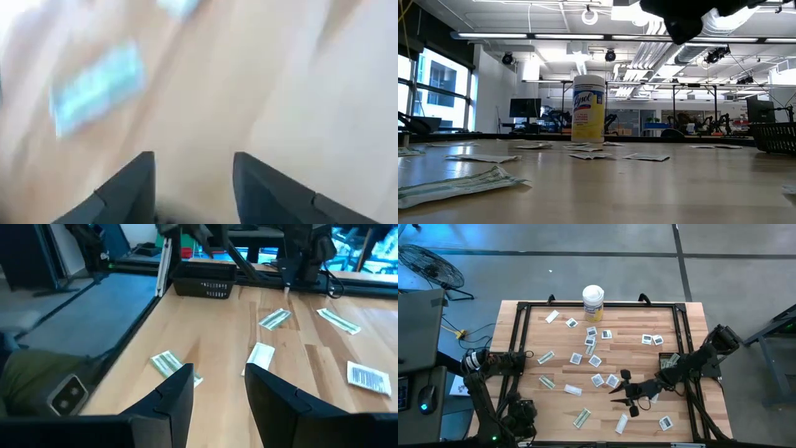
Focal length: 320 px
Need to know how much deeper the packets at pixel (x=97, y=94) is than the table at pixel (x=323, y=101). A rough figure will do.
Approx. 4 centimeters.
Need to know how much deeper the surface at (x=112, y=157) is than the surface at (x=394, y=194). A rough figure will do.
Approx. 4 centimeters.
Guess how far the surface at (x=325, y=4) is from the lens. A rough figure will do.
Approx. 23 centimeters.
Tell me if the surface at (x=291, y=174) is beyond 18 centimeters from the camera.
Yes.
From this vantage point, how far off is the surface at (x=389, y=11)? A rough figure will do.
Approx. 23 centimeters.
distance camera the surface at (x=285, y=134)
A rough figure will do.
Approx. 22 centimeters.
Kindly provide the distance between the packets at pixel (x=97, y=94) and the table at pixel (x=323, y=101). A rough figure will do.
Approx. 17 centimeters.
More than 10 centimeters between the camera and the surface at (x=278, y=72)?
Yes.
